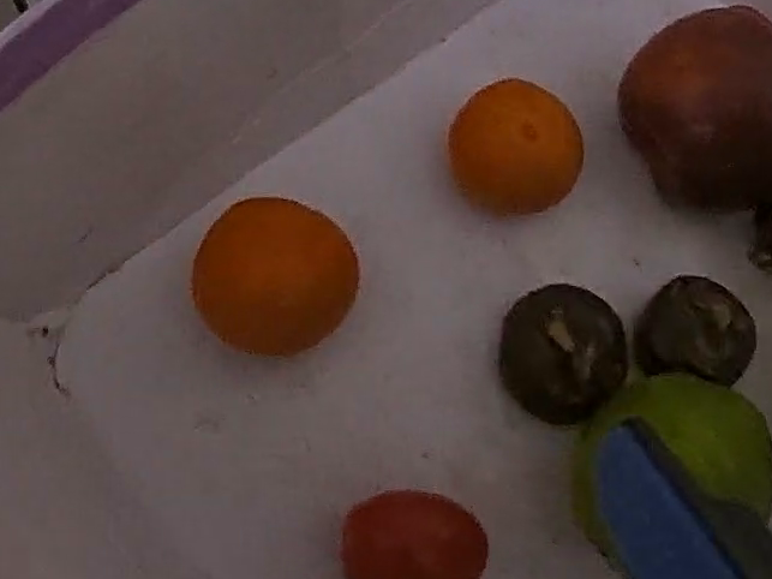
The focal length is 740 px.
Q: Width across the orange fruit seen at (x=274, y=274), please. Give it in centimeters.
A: ~4.2 cm
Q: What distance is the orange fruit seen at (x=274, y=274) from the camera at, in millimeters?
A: ~184 mm
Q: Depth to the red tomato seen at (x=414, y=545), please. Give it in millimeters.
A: ~175 mm
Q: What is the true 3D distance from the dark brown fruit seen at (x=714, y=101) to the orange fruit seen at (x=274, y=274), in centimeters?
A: ~13.7 cm
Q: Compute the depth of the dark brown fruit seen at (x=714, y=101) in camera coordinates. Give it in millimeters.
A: ~188 mm
